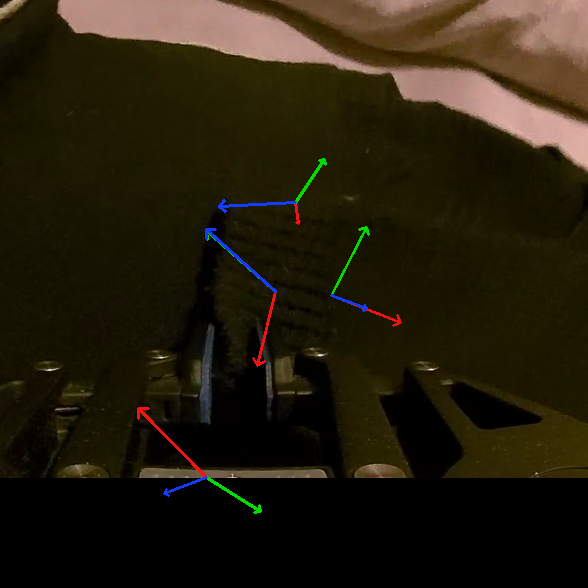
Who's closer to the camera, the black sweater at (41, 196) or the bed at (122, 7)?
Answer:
the black sweater
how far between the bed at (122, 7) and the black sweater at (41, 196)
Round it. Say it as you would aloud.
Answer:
twenty-one centimetres
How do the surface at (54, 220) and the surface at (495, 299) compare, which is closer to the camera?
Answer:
the surface at (54, 220)
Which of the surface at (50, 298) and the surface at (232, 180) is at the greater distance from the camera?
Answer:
the surface at (232, 180)
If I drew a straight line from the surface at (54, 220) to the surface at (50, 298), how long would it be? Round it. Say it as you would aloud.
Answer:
three centimetres
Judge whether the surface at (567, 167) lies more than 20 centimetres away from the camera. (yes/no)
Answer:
yes
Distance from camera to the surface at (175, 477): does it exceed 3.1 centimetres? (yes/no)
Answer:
yes
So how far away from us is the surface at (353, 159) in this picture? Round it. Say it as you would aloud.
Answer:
twenty-four centimetres
